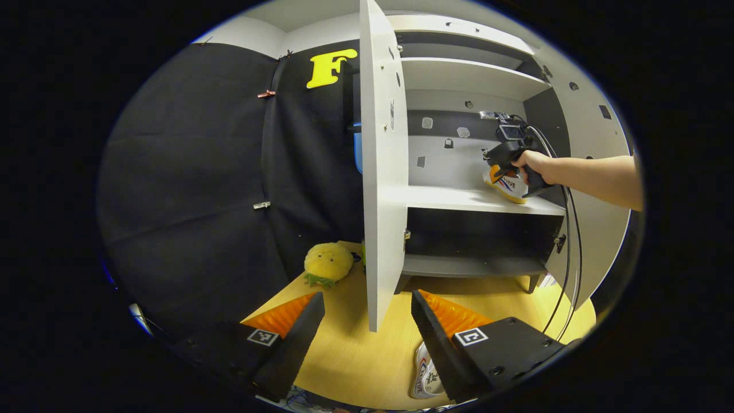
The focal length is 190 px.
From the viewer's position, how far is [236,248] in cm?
68.3

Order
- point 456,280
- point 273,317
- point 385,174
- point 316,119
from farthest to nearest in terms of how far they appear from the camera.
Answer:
point 316,119, point 456,280, point 385,174, point 273,317

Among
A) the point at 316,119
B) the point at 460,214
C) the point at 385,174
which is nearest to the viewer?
the point at 385,174

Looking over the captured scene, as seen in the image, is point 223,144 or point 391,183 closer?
point 391,183

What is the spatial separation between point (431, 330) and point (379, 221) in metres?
0.127

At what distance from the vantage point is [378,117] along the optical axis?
156 mm

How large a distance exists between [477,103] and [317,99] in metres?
0.721

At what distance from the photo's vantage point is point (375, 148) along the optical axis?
0.157 m

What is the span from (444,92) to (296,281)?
96.1 cm

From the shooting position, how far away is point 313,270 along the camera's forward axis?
1.796 ft

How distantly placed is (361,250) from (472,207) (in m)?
0.540

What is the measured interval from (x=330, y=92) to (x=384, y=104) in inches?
29.90

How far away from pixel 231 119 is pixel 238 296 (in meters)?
0.975

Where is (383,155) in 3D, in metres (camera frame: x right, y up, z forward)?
(0.016, 0.063, 0.181)

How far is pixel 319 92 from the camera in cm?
71.6

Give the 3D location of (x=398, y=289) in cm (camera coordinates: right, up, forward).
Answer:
(9.1, -27.7, 49.7)

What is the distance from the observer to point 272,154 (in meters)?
0.818

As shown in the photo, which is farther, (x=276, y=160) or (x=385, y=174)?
(x=276, y=160)

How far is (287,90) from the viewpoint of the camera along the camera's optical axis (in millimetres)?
747

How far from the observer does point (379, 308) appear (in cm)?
23.9

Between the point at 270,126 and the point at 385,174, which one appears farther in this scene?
the point at 270,126

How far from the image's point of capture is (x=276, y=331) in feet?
0.254

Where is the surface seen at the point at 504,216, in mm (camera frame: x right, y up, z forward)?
(527, -34, 565)
